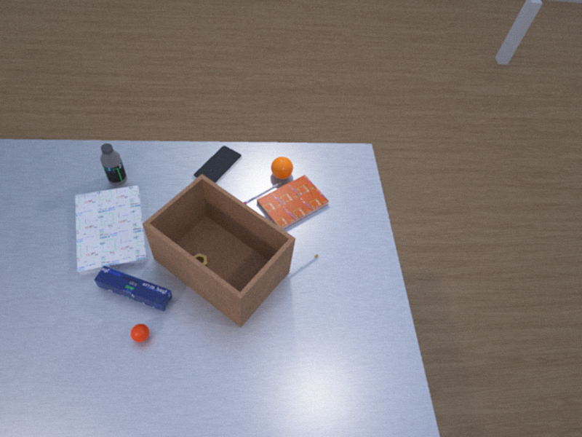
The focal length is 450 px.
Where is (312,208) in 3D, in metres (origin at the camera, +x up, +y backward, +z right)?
(0.029, -1.305, 0.063)

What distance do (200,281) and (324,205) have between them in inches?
18.04

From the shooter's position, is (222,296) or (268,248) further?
(268,248)

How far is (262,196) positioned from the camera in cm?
133.4

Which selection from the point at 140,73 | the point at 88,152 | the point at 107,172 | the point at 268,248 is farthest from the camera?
the point at 140,73

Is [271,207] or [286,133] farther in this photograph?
[286,133]

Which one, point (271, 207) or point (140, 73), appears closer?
point (271, 207)

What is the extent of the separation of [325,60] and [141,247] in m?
2.036

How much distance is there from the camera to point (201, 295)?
1130 millimetres

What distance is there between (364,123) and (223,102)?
801 millimetres

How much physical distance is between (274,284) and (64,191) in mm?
668

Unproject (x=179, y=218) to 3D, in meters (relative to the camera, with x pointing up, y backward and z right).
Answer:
(0.001, -1.151, -0.287)

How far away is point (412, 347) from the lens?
1110 mm

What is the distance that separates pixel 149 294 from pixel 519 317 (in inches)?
62.12

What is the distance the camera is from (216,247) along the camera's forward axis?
1.217 m

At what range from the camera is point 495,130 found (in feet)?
8.454

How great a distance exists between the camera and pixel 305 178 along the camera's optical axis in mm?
1367

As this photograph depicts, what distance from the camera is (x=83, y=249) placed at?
1159 millimetres

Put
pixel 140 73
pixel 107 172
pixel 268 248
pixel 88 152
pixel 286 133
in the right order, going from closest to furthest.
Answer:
pixel 268 248 < pixel 107 172 < pixel 88 152 < pixel 286 133 < pixel 140 73

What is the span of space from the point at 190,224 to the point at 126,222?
0.573 feet

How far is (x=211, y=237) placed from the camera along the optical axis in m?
1.233

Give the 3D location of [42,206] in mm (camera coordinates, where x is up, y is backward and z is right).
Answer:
(33, -1245, -691)

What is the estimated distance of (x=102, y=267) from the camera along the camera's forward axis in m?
1.113
